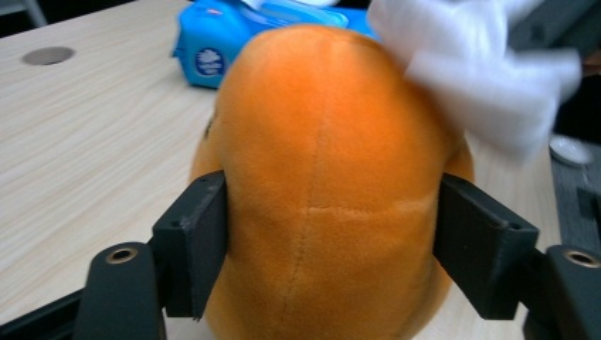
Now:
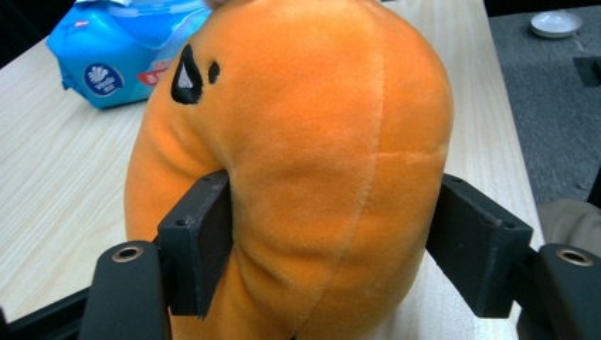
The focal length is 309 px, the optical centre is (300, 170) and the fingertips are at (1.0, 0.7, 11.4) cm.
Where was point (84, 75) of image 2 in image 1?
[195, 53]
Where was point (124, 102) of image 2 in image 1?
[216, 87]
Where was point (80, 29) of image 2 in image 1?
[212, 15]
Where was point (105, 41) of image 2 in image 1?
[229, 34]
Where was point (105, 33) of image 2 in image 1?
[232, 27]
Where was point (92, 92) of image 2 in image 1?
[194, 69]
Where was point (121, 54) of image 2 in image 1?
[237, 49]
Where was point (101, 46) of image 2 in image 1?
[224, 36]
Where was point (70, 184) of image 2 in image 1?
[153, 142]
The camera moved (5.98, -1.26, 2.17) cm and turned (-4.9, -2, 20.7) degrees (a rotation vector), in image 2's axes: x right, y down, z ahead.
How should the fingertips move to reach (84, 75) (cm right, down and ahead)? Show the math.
Same point in image 1: (195, 53)
Lens distortion: small
Corrected for the turn = (195, 53) rotated by (4.9, 2, -20.7) degrees = (164, 68)
Parallax in x = 164 - 84 = 80 px
Pixels from centre = 164 - 300 = -136 px
Depth = (focal length * move right - pixels from centre * move ahead) / parallax = (309 * 5.98 - (-136) * 2.17) / 80 = (1847.82 - (-295.12)) / 80 = 2142.94 / 80 = 26.8 cm
Right of the camera: about -19.0 cm
Down from the camera: about -8.3 cm
From the fingertips = (right, down, depth) - fingertips = (-19.0, -8.3, 26.8) - (1.0, 0.7, 11.4) = (-20.0, -9.0, 15.4) cm
Between the fingers? no
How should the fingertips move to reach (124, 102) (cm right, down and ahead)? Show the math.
Same point in image 1: (216, 87)
Lens distortion: small
Corrected for the turn = (216, 87) rotated by (4.9, 2, -20.7) degrees = (197, 94)
Parallax in x = 197 - 124 = 73 px
Pixels from centre = 197 - 300 = -103 px
Depth = (focal length * move right - pixels from centre * move ahead) / parallax = (309 * 5.98 - (-103) * 2.17) / 73 = (1847.82 - (-223.51)) / 73 = 2071.33 / 73 = 28.4 cm
Right of the camera: about -16.4 cm
Down from the camera: about -6.3 cm
From the fingertips = (right, down, depth) - fingertips = (-16.4, -6.3, 28.4) - (1.0, 0.7, 11.4) = (-17.4, -7.0, 17.0) cm
Between the fingers? no
